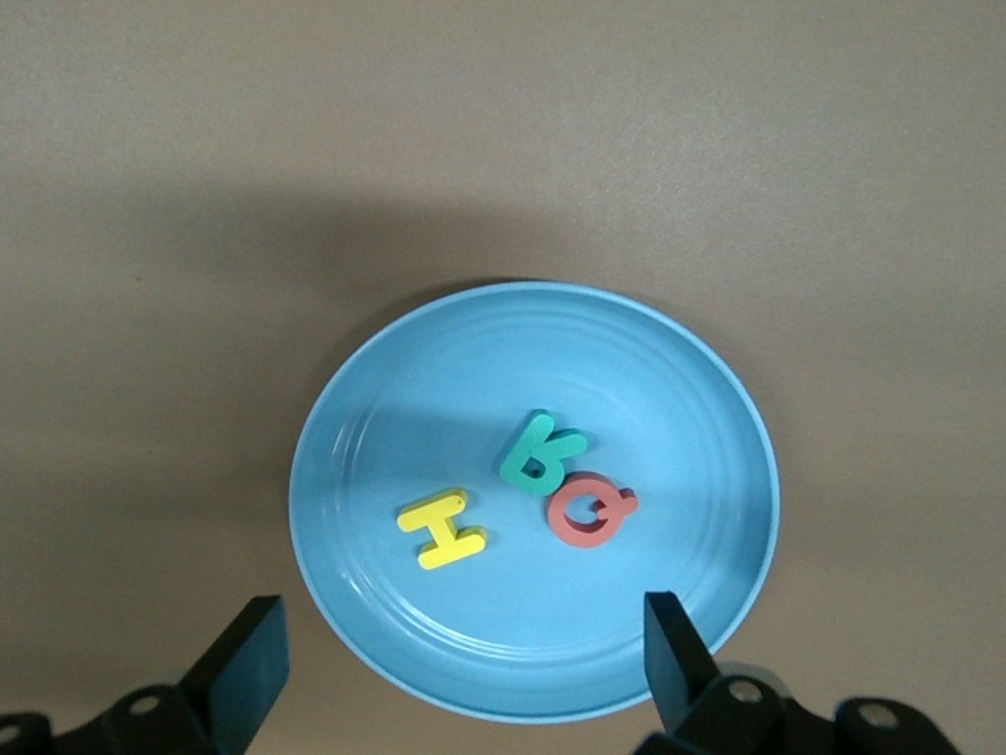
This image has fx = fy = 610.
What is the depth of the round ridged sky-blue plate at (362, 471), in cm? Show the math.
Real span ~ 19.4 cm
Edge pixels: (290, 502), (778, 502)
Span in pixels = 778 - 290 = 488 px
Distance from the camera = focal length * real span / span in pixels = 610 * 19.4 / 488 = 24.2 cm
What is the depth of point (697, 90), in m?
0.222
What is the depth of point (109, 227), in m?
0.241
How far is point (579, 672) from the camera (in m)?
0.276
